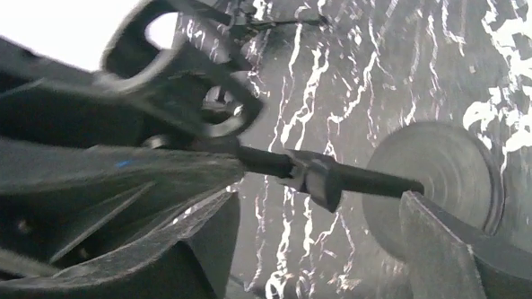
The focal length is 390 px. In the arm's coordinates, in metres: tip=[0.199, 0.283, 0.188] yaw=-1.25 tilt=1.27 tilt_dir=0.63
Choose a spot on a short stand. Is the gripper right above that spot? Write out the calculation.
Short stand: at (431, 152)
Where the gripper would land: (496, 224)
Gap right in the image ≈ -0.041 m
Gap up in the image ≈ 0.059 m
Image right, in the arm's axes = (cos(yaw), sin(yaw)) = (cos(-1.25), sin(-1.25)) = (0.315, -0.949)
Image up, in the arm's axes = (-sin(yaw), cos(yaw)) = (0.949, 0.315)
Move = gap right * image right + gap up * image up = -0.041 * (0.315, -0.949) + 0.059 * (0.949, 0.315) = (0.043, 0.057) m
Target = tip + move = (0.199, 0.283) + (0.043, 0.057) = (0.242, 0.340) m
Distance to move = sqrt(0.043^2 + 0.057^2) = 0.071 m
Lined up (within 0.02 m)? 0.071 >= 0.02, so no
